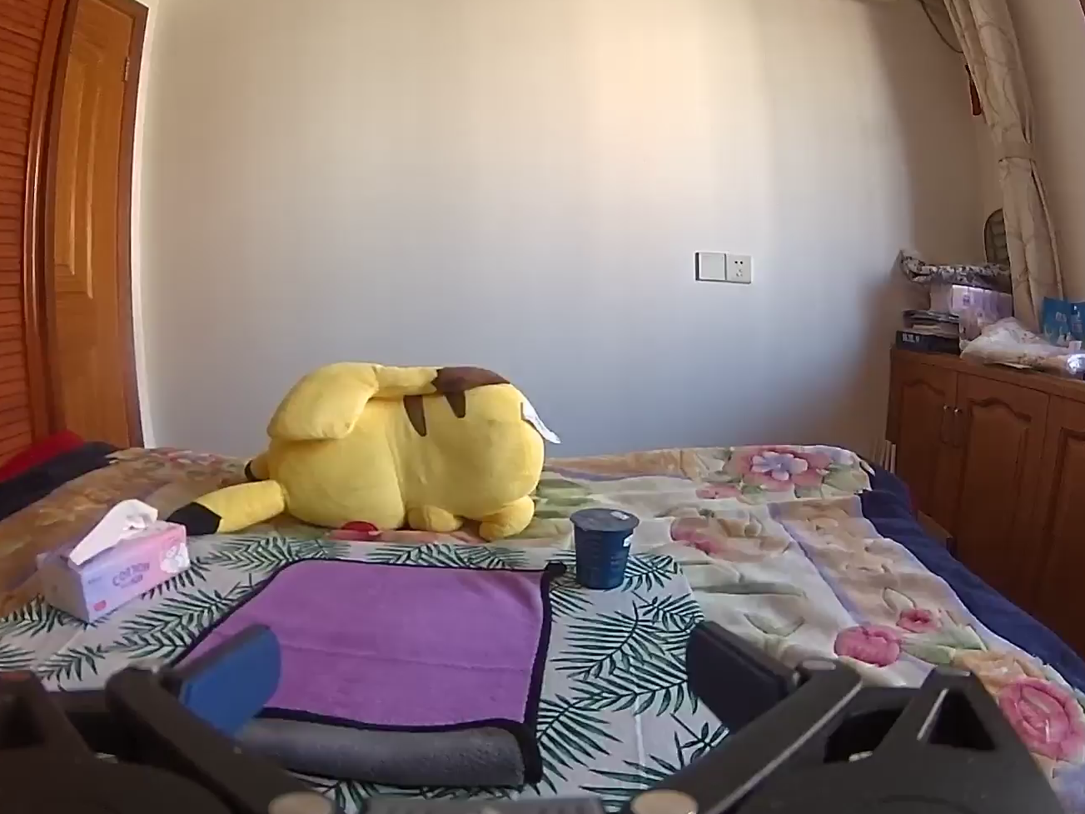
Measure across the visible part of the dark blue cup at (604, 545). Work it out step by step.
Real size ≈ 8.0 cm
Opposite edges: (604, 508), (604, 589)
Size in pixels = 589 − 508 = 81 px
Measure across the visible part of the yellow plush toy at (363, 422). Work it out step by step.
Real size ≈ 21.2 cm
Opposite edges: (362, 521), (365, 363)
Size in pixels = √((365 − 362)² + (521 − 363)²) = 158 px
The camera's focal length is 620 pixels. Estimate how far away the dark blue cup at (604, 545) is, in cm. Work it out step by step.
Depth = focal length × real size / size in pixels = 620 × 8.0 / 81 = 61.2 cm
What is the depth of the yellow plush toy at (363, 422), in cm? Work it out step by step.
Depth = focal length × real size / size in pixels = 620 × 21.2 / 158 = 83.2 cm
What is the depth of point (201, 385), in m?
1.890
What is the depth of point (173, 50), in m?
1.563
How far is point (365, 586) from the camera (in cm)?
58.5
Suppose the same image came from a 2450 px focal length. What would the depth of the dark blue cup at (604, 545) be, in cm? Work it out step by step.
Depth = focal length × real size / size in pixels = 2450 × 8.0 / 81 = 242.0 cm
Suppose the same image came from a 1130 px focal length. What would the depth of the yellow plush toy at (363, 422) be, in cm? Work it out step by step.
Depth = focal length × real size / size in pixels = 1130 × 21.2 / 158 = 151.6 cm
